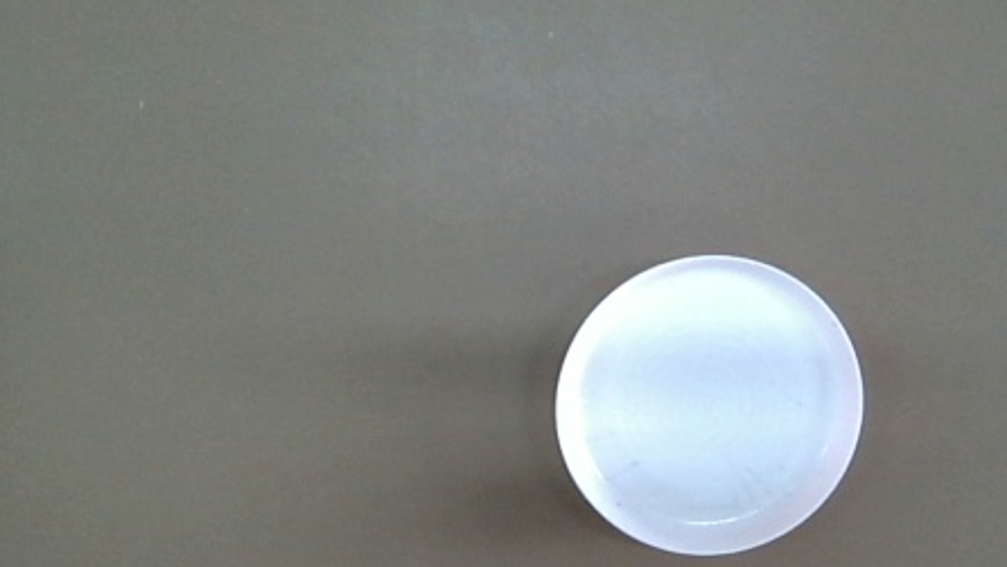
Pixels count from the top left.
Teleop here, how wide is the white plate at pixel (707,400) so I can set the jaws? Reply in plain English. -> Probably around 184 millimeters.
